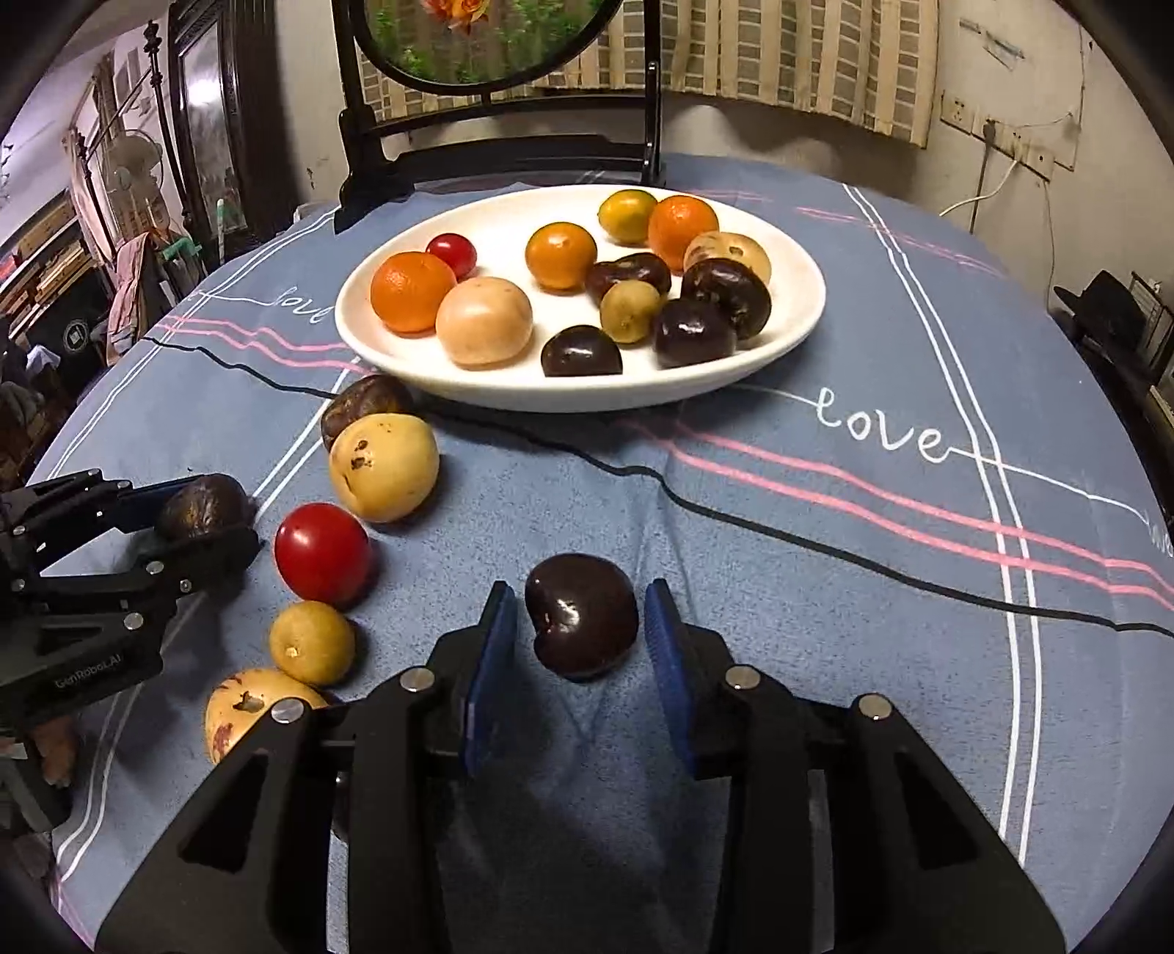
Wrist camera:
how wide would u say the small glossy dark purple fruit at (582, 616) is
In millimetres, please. 26 millimeters
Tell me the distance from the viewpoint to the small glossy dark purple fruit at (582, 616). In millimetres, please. 103 millimeters
